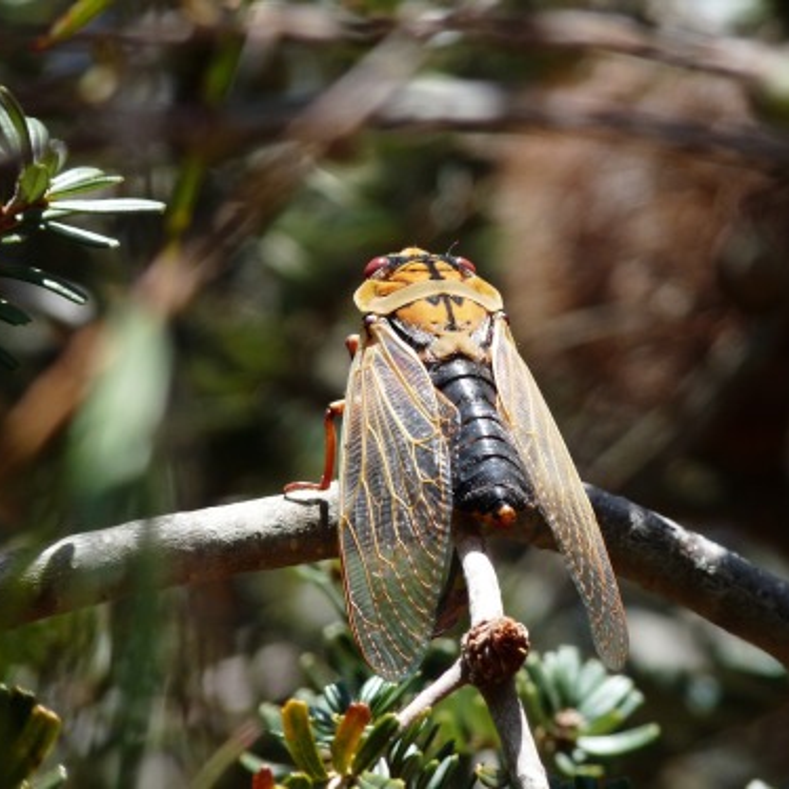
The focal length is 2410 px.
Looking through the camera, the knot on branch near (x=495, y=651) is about 14.0 inches away.
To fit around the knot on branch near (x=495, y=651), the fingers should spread 0.4 inches.
